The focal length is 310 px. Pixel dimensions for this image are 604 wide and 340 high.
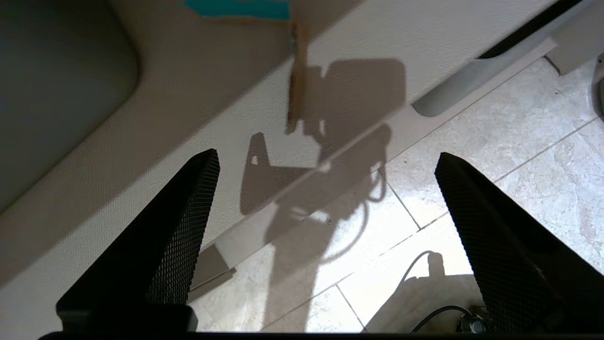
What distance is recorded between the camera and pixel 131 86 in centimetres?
21.8

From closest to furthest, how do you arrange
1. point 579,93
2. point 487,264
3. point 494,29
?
1. point 487,264
2. point 494,29
3. point 579,93

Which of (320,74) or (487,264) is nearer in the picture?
(487,264)

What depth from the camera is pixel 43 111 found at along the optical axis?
0.173 m

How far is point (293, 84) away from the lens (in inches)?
7.87

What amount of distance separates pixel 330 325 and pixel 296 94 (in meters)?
0.555

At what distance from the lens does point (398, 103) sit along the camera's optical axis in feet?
0.648

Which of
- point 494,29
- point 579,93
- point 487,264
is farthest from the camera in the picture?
point 579,93

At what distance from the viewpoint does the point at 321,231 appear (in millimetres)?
620

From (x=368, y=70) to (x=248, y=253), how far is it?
0.488m

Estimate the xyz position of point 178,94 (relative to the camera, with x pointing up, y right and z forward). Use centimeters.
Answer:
(5.5, -8.6, 21.5)

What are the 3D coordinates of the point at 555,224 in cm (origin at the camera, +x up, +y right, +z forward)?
(-9.5, 46.8, 56.2)

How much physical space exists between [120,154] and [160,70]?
0.216 ft

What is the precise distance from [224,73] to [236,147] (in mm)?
51

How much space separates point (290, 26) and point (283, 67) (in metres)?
0.028

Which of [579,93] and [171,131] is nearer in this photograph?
[171,131]

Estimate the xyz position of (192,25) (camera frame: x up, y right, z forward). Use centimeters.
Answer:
(10.3, -7.7, 21.5)

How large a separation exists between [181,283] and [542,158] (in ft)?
2.229

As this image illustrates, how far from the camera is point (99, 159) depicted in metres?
0.221

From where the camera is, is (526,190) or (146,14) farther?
(526,190)

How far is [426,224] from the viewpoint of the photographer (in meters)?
0.594

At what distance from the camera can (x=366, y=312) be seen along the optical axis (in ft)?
2.018

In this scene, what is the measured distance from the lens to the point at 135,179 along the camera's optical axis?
21.7cm
